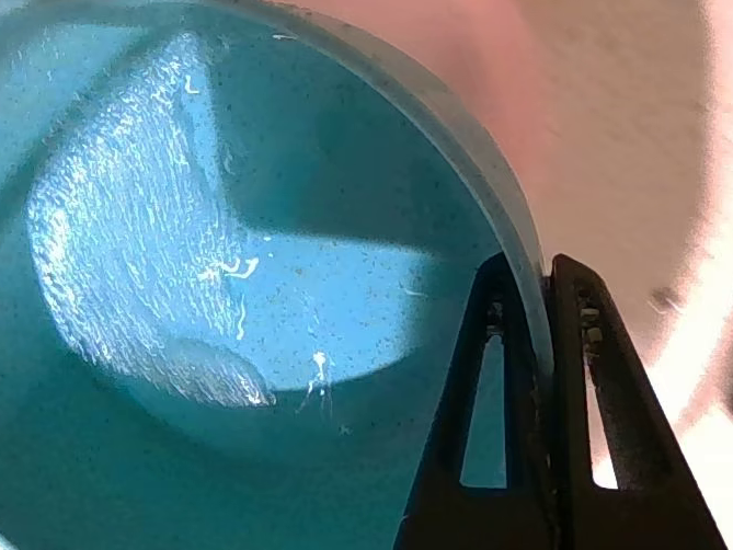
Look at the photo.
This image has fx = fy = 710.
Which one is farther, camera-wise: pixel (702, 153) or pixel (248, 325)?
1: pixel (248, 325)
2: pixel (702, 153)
2
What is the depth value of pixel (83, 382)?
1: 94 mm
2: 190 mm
2
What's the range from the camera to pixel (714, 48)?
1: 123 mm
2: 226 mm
2
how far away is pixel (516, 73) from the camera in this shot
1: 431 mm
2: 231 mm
2
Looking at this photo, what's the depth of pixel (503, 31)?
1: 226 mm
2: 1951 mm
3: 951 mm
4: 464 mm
1
